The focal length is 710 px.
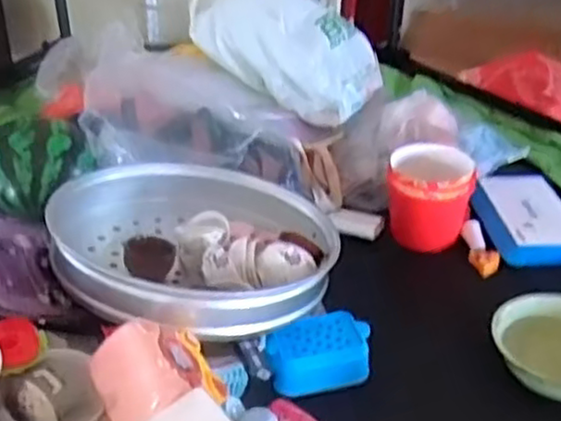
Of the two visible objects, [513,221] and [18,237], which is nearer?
[18,237]

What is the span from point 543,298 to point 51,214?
0.620m

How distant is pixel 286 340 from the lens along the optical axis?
85.9 cm

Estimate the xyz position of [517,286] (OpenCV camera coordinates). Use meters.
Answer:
(0.357, 0.115, 1.065)

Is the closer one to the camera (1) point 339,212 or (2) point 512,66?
(1) point 339,212

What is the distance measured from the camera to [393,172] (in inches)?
42.69

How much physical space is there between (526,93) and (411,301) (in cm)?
100.1

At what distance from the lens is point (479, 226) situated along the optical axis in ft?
3.638

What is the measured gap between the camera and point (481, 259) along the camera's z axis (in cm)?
105.6

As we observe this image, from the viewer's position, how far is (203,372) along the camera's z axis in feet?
2.292

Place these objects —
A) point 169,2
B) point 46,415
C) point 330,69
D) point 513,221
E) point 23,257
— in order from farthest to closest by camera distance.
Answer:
point 169,2 → point 330,69 → point 513,221 → point 23,257 → point 46,415

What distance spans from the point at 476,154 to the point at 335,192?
25.6 cm

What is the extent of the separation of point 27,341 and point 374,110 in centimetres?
78.0

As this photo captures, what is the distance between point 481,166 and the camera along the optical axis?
1.232m

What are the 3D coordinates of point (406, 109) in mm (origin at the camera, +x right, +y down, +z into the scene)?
(225, -180, 1256)

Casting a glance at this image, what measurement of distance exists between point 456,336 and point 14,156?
0.703 m

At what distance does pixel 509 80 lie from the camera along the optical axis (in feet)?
6.371

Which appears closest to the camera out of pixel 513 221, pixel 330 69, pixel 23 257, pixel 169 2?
pixel 23 257

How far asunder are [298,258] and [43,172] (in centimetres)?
37.2

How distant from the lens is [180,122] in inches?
43.10

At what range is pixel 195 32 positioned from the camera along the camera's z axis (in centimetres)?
129.8

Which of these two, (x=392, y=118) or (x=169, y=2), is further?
(x=169, y=2)

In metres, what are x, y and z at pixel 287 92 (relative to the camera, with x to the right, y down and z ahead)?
(0.013, -0.215, 1.285)
